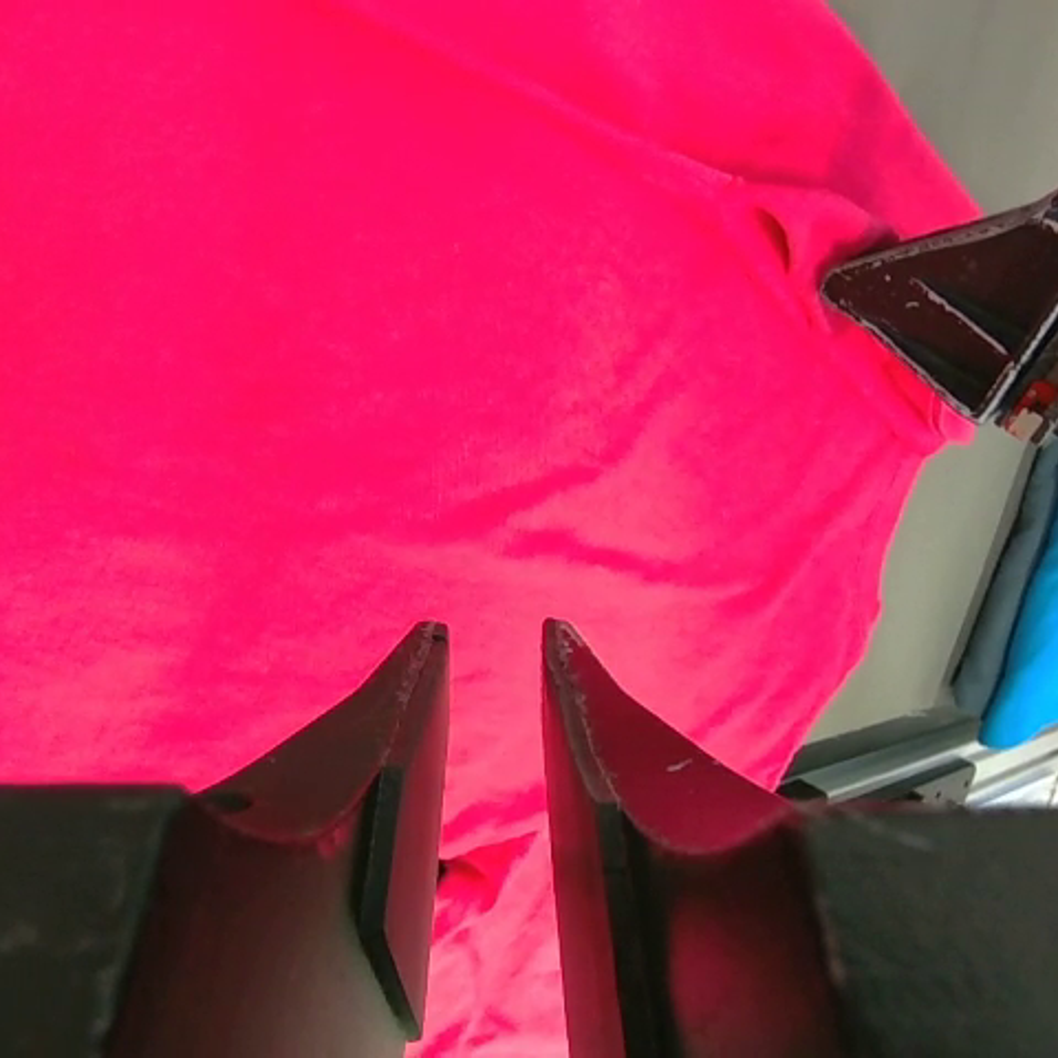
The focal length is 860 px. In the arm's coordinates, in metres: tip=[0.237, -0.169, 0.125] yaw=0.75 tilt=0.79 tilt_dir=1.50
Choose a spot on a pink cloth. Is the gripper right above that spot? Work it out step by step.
Pink cloth: at (223, 342)
Where the gripper would land: (255, 484)
Error right in the picture: about -0.005 m
Error up in the picture: about 0.039 m
Picture right, in the arm's axes = (cos(yaw), sin(yaw)) = (cos(0.75), sin(0.75)) = (0.732, 0.682)
Picture up, in the arm's axes = (-sin(yaw), cos(yaw)) = (-0.682, 0.732)
Move = error right * picture right + error up * picture up = -0.005 * (0.732, 0.682) + 0.039 * (-0.682, 0.732) = (-0.030, 0.025) m
Target = tip + move = (0.237, -0.169) + (-0.030, 0.025) = (0.207, -0.144) m
Length of the move = sqrt((-0.030)^2 + 0.025^2) = 0.039 m
Lined up (within 0.02 m)? 0.039 >= 0.02, so no
